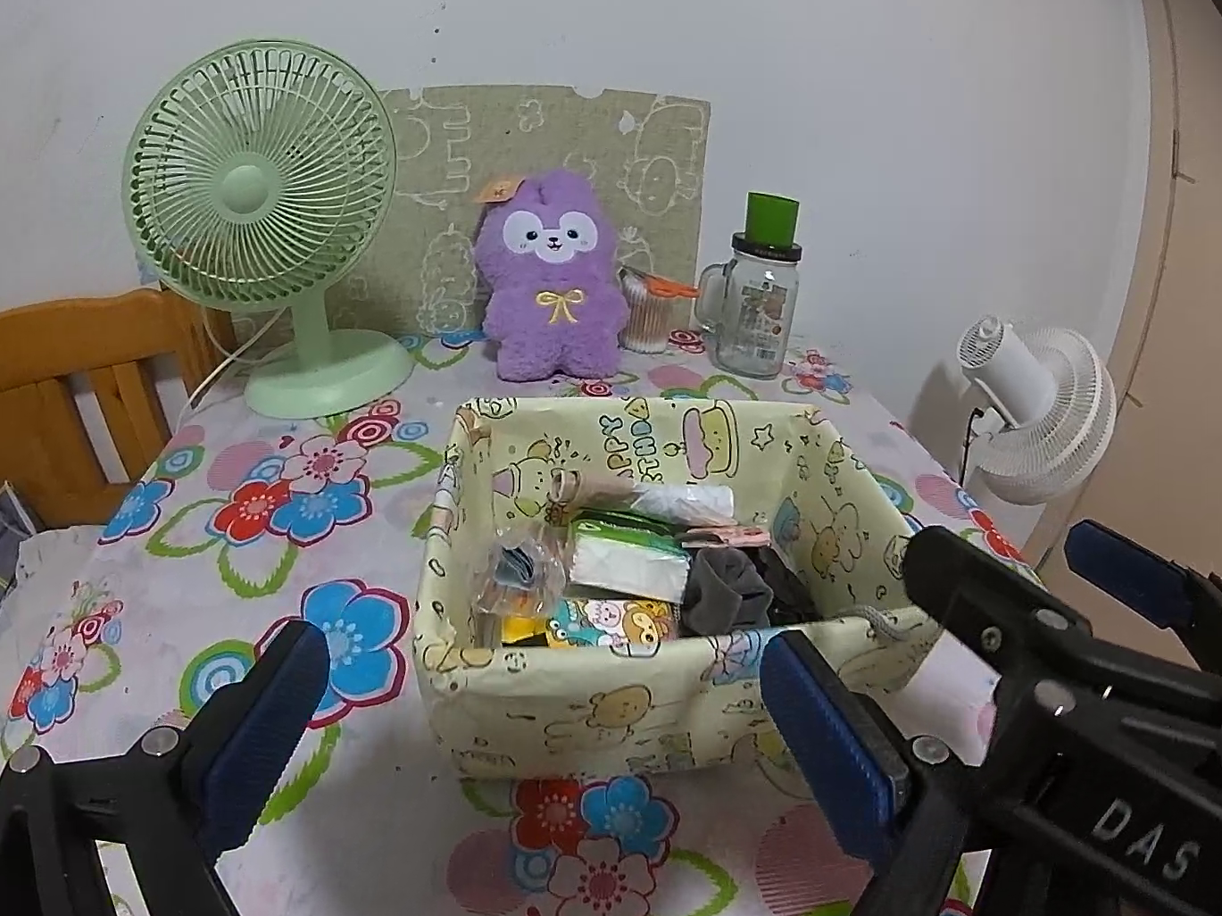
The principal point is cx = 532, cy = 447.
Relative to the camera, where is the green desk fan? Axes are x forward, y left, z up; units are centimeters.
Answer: (32.6, 19.3, 17.6)
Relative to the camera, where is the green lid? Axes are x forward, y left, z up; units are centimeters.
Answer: (44.8, -21.9, 24.1)
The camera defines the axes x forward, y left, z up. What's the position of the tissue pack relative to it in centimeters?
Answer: (22.9, -3.6, -4.0)
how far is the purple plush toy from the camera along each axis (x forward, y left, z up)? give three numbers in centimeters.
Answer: (48.0, -0.7, 17.8)
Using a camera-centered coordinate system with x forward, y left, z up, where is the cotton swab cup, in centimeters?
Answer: (54.5, -11.0, 17.0)
